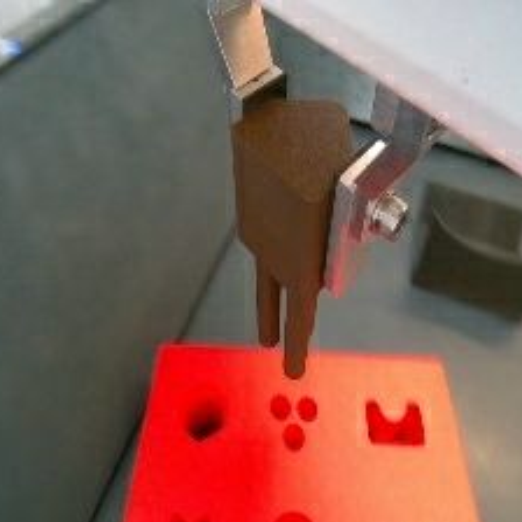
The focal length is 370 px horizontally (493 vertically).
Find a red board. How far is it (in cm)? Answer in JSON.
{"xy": [357, 460], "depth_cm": 25.4}
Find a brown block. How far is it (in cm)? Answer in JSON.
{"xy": [290, 157], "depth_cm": 11.4}
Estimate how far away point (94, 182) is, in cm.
31.4
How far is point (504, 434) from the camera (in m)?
0.32
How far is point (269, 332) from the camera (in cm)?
17.5
